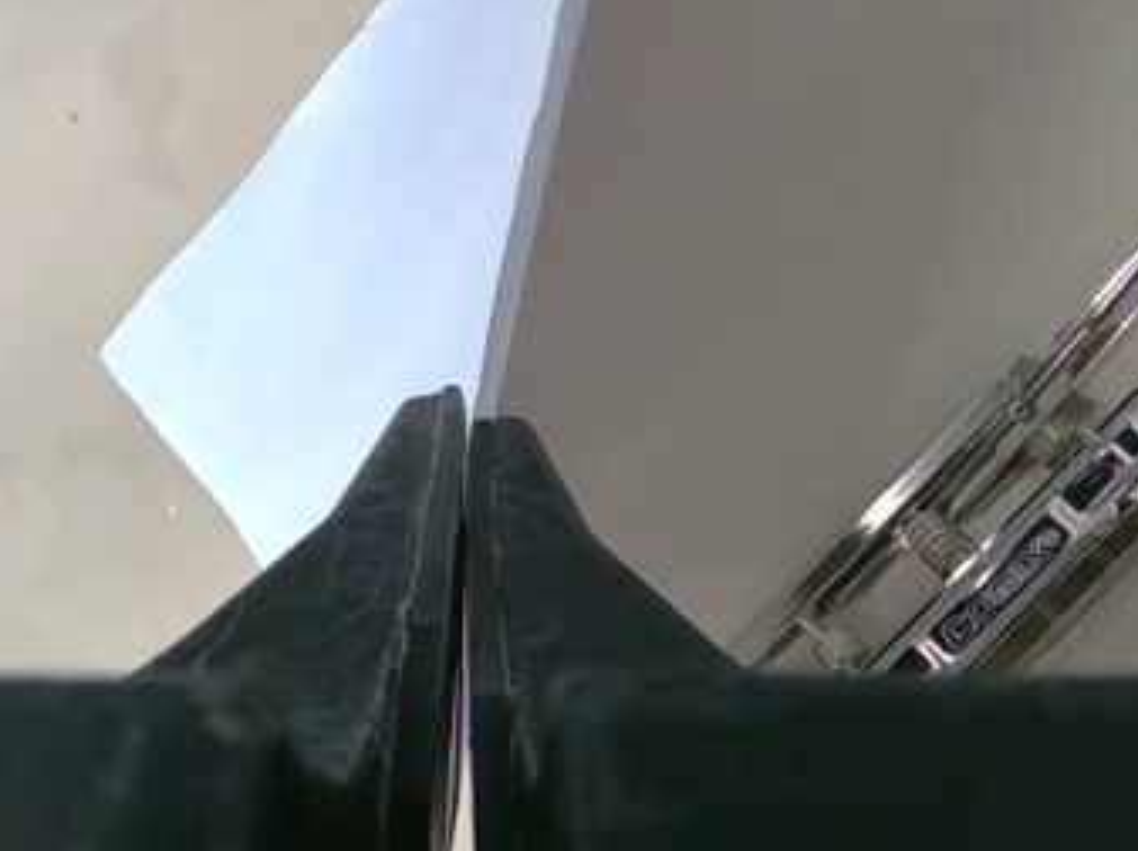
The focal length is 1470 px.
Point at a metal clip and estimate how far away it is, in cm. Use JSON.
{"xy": [1045, 498], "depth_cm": 23.1}
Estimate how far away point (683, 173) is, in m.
0.269
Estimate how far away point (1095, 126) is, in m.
0.241
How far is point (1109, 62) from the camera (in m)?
0.242
